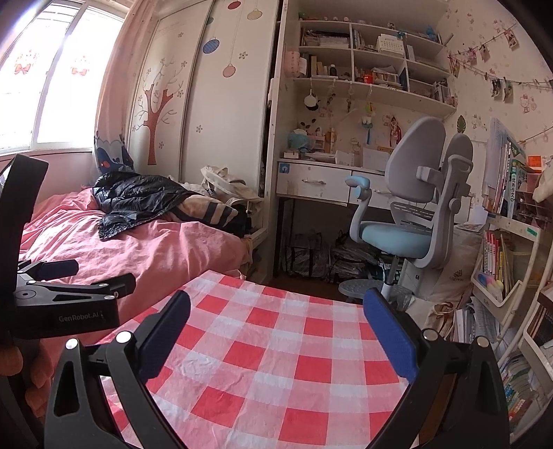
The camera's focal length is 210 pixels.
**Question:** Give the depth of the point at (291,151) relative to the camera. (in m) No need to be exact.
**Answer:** about 1.18 meters

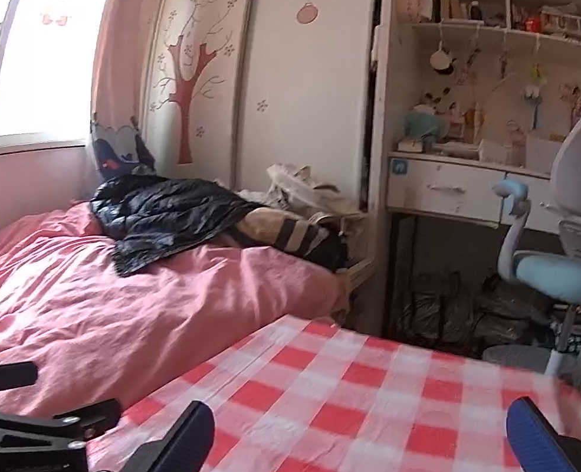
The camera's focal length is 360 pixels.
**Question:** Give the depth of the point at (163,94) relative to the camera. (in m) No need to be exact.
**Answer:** about 1.69 meters

